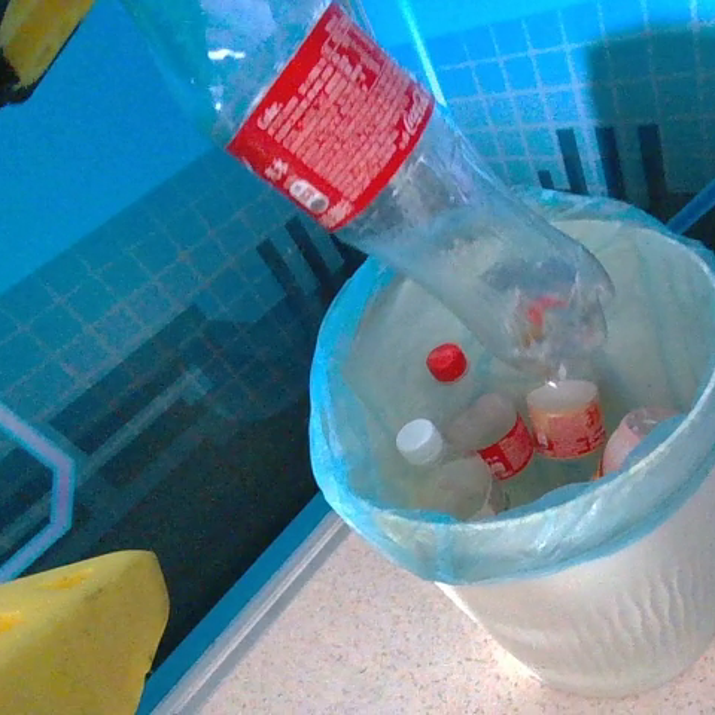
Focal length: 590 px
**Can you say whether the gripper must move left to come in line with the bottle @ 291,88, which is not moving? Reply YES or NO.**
YES

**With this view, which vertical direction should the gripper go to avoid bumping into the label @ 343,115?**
Down

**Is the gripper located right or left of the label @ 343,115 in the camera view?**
Right

